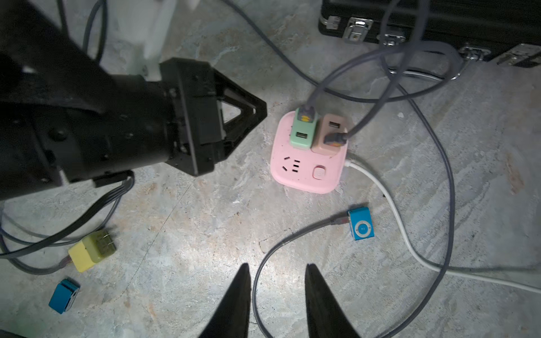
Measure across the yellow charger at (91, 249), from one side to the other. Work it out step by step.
Physical span: about 4.1 cm
Edges: (84, 237), (99, 262)
Span in pixels = sqrt((99 - 84)^2 + (262 - 237)^2) = 29 px
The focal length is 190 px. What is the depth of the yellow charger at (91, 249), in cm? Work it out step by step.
Depth = focal length * physical span / span in pixels = 190 * 4.1 / 29 = 26.9 cm
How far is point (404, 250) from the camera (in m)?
0.280
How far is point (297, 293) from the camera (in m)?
0.289
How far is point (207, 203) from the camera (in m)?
0.298
